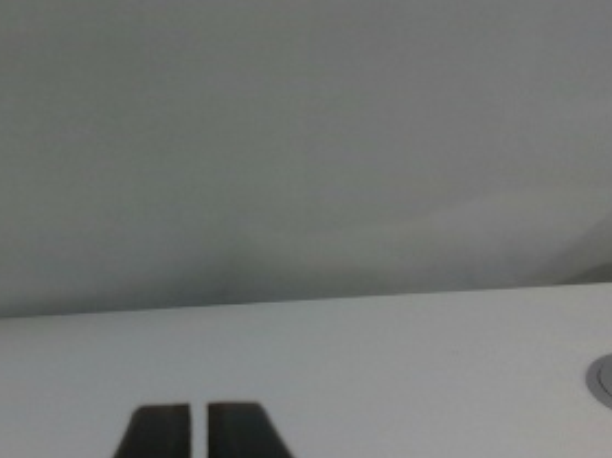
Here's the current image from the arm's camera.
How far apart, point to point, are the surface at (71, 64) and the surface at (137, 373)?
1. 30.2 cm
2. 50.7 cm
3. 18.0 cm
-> 3
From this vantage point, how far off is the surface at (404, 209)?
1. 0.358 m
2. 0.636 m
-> 2
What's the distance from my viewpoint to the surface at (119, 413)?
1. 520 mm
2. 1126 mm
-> 1
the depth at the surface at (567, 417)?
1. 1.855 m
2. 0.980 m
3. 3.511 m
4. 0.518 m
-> 4
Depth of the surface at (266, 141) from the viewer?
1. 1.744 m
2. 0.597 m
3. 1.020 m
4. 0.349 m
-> 2
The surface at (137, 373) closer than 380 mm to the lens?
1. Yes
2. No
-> 2
